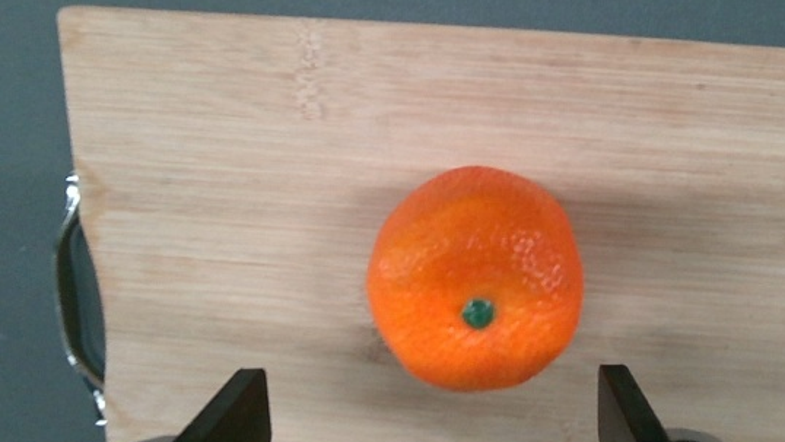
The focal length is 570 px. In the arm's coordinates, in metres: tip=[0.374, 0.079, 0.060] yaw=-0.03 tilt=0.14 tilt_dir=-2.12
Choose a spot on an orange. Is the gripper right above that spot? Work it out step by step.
Orange: at (474, 277)
Where the gripper would land: (437, 397)
Offset right in the image ≈ 0.012 m
Offset up in the image ≈ 0.039 m
Image right, in the arm's axes = (cos(yaw), sin(yaw)) = (cos(-0.03), sin(-0.03)) = (1.000, -0.030)
Image up, in the arm's axes = (-sin(yaw), cos(yaw)) = (0.030, 1.000)
Move = offset right · image right + offset up · image up = 0.012 · (1.000, -0.030) + 0.039 · (0.030, 1.000) = (0.013, 0.039) m
New position = tip + move = (0.374, 0.079) + (0.013, 0.039) = (0.387, 0.118) m
Length of the move = √(0.013² + 0.039²) = 0.041 m
Lined up (within 0.02 m)? 0.041 ≥ 0.02, so no
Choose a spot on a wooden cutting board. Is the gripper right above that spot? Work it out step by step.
Wooden cutting board: at (744, 190)
Where the gripper would land: (437, 397)
Offset right in the image ≈ 0.103 m
Offset up in the image ≈ 0.052 m
Image right, in the arm's axes = (cos(yaw), sin(yaw)) = (cos(-0.03), sin(-0.03)) = (1.000, -0.030)
Image up, in the arm's axes = (-sin(yaw), cos(yaw)) = (0.030, 1.000)
Move = offset right · image right + offset up · image up = 0.103 · (1.000, -0.030) + 0.052 · (0.030, 1.000) = (0.105, 0.049) m
New position = tip + move = (0.374, 0.079) + (0.105, 0.049) = (0.479, 0.128) m
Length of the move = √(0.105² + 0.049²) = 0.116 m
Lined up (within 0.02 m)? 0.116 ≥ 0.02, so no
